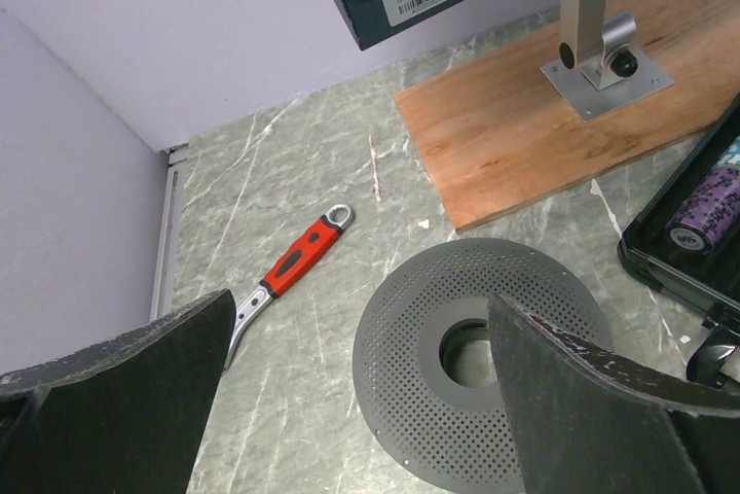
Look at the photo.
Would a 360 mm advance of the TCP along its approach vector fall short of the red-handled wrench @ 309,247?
no

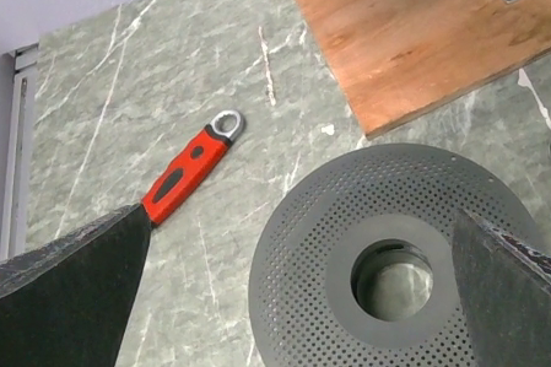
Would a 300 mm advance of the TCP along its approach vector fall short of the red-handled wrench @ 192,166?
no

